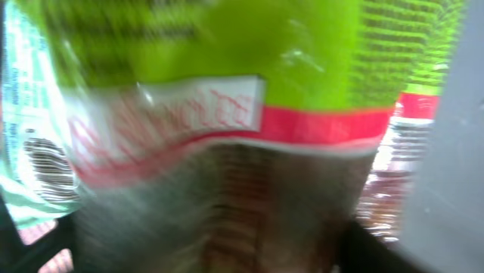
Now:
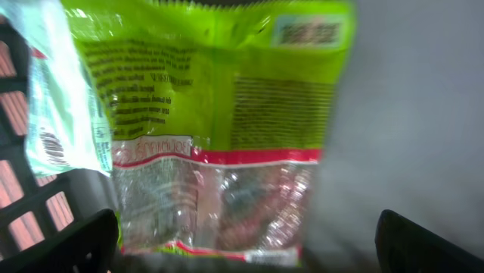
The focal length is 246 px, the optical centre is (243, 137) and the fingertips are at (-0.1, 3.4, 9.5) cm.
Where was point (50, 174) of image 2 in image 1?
[44, 221]
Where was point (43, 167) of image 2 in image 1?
[32, 209]
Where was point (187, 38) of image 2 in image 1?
out of view
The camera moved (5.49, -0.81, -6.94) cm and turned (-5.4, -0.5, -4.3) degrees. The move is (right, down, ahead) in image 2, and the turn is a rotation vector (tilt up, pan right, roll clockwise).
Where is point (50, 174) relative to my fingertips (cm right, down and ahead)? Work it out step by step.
Match in image 1: (44, 221)
Lens distortion: small
With the camera's turn undone = (44, 221) rotated by (5.4, 0.5, 4.3) degrees = (48, 181)
Shift in y = 181 - 174 = 7 px, too small to triangulate
Depth by eye: about 16.4 cm
Right of the camera: about -13.1 cm
Down from the camera: about 2.5 cm
Offset = (right, down, depth) - fingertips = (-13.1, 2.5, 16.4) - (-0.1, 3.4, 9.5) = (-13.0, -0.9, 6.9) cm
Between the fingers? no
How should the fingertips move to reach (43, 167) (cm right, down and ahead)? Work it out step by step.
Match in image 1: (32, 209)
Lens distortion: small
With the camera's turn undone = (32, 209) rotated by (5.4, 0.5, 4.3) degrees = (36, 169)
Shift in x = 36 - 43 = -7 px, too small to triangulate
Depth by eye: about 15.5 cm
Right of the camera: about -12.8 cm
Down from the camera: about 1.9 cm
Offset = (right, down, depth) - fingertips = (-12.8, 1.9, 15.5) - (-0.1, 3.4, 9.5) = (-12.7, -1.5, 6.0) cm
Between the fingers? no
